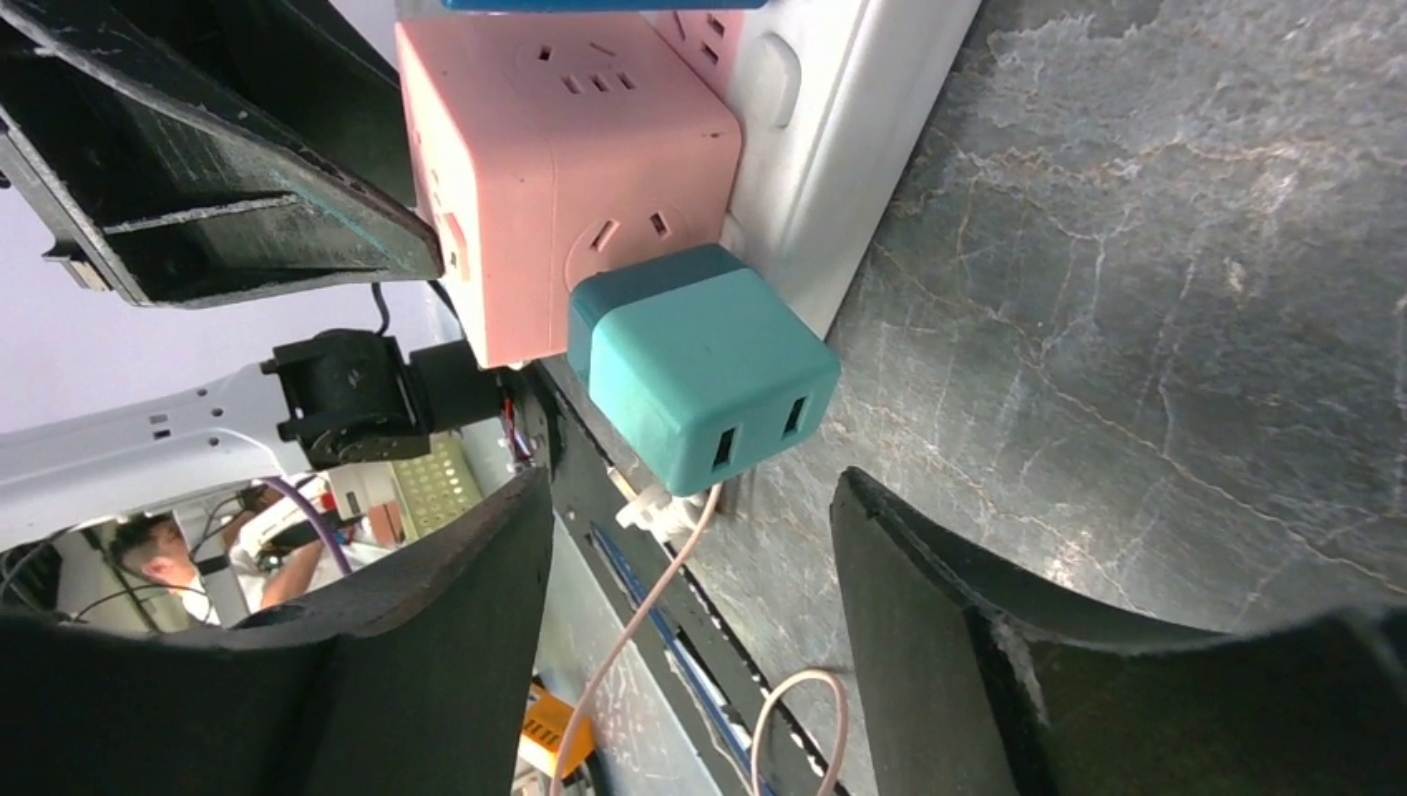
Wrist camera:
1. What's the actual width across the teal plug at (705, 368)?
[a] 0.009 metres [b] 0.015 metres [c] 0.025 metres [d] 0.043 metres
d
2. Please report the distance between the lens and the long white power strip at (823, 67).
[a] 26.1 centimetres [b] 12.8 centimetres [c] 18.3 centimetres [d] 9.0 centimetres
b
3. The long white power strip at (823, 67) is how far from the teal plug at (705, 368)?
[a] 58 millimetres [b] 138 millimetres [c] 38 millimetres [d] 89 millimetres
a
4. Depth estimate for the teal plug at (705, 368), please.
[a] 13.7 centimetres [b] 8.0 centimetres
a
